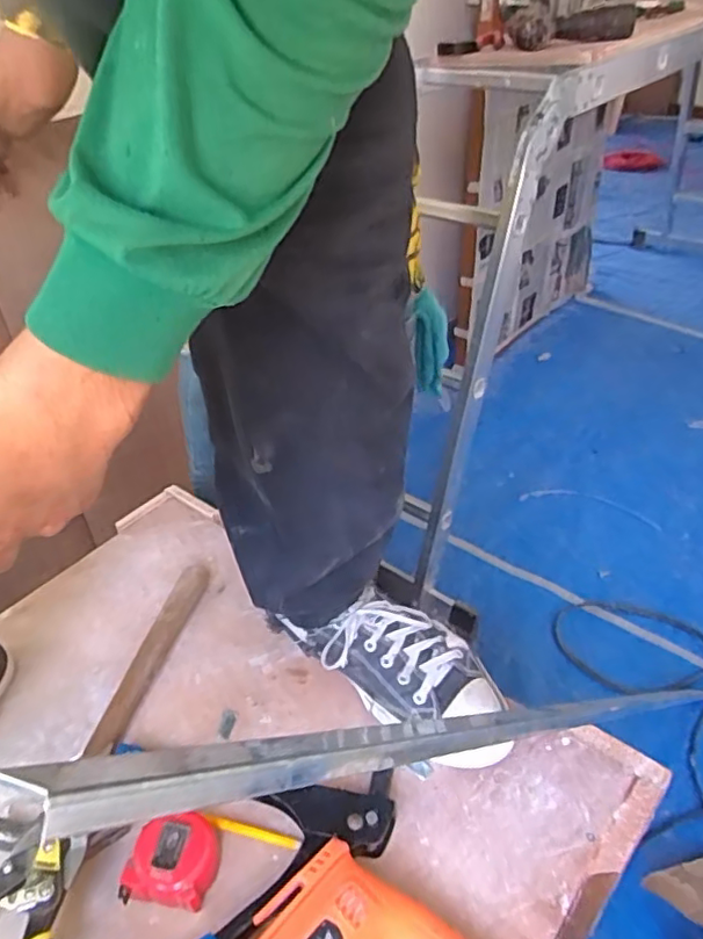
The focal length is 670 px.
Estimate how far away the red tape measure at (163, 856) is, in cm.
50.9
